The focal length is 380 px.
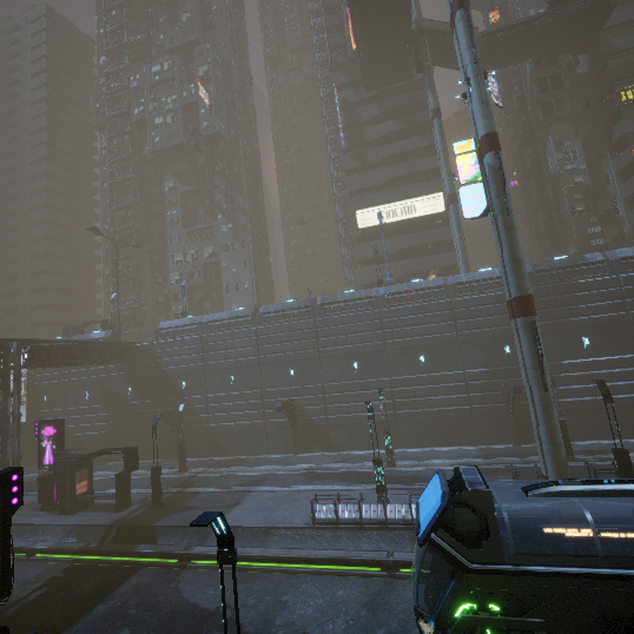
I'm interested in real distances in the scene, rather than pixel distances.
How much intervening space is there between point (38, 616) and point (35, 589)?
108 inches

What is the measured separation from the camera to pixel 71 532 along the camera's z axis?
22.6 metres

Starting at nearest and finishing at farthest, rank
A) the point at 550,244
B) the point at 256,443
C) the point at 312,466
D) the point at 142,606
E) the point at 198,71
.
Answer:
the point at 142,606 < the point at 312,466 < the point at 256,443 < the point at 550,244 < the point at 198,71

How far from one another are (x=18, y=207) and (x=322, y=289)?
5796cm

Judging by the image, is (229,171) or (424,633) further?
(229,171)

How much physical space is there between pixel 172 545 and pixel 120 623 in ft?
15.5

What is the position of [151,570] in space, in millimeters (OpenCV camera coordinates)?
(-8166, 12419, 18753)

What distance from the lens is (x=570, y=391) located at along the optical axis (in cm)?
3003

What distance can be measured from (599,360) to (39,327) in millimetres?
75700

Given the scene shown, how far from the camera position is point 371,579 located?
16.5m

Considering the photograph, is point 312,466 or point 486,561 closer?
point 486,561

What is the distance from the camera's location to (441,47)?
135 feet

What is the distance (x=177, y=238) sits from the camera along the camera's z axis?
185 ft

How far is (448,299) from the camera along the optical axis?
3267 cm

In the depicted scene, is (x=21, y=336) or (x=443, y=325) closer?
(x=443, y=325)

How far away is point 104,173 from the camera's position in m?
60.4

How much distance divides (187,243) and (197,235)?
1.93m

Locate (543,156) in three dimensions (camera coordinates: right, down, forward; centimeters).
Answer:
(2586, -1851, 4366)

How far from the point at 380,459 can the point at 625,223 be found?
39.4m

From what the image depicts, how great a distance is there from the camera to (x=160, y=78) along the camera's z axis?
55.9 metres

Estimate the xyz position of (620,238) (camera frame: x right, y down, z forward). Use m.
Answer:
(31.96, -8.41, 41.18)

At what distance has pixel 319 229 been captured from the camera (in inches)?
3029

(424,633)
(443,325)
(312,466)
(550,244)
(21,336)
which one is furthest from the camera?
(21,336)
